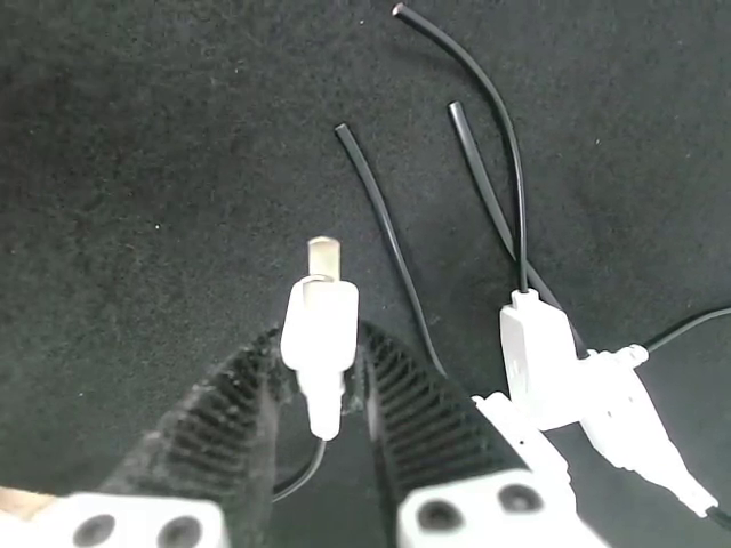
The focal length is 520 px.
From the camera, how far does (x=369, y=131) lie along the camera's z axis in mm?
193

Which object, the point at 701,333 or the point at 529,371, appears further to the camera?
the point at 701,333

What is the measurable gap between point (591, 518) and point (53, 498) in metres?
0.254

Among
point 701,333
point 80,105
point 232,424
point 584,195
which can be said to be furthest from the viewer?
point 701,333

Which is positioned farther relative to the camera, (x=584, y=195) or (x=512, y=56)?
(x=584, y=195)

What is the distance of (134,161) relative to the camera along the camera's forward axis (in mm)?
180

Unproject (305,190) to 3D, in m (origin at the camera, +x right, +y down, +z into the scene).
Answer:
(-0.020, -0.029, 0.195)

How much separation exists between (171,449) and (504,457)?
0.056 meters

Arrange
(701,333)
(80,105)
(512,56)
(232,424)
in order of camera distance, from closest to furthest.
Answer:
1. (232,424)
2. (80,105)
3. (512,56)
4. (701,333)

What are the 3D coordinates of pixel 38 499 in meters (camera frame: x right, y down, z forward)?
(-0.128, 0.093, 0.206)

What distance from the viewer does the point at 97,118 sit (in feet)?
0.571

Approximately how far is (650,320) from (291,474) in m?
0.179

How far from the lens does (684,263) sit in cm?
23.9

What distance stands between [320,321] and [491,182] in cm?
11.8

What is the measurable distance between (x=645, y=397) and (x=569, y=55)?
15.2 cm

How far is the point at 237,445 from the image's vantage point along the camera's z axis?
3.58 inches

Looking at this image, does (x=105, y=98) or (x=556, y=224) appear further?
(x=556, y=224)

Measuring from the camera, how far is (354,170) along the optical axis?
196 mm

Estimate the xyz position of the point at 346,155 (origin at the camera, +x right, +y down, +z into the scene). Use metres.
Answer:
(-0.005, -0.042, 0.194)

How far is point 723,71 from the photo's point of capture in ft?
0.711

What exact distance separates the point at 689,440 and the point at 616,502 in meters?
0.050

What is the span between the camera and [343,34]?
7.18 inches

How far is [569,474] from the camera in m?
0.259
